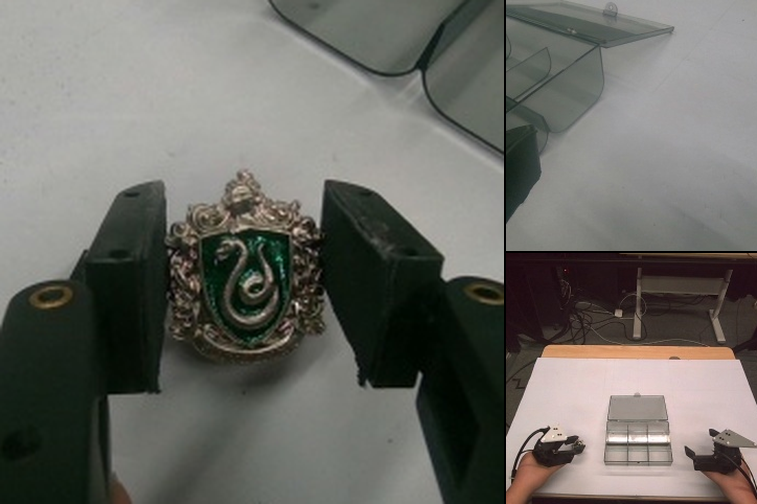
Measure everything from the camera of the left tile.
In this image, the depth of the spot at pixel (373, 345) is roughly three inches.
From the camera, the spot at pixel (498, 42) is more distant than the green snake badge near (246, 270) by three inches.
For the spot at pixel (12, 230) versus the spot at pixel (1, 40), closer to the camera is the spot at pixel (12, 230).
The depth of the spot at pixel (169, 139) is five inches.
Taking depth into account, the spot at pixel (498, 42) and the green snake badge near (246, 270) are five inches apart.
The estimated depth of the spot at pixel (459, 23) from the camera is six inches.
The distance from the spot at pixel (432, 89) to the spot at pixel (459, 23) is one inch.
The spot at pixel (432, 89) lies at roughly six inches from the camera.
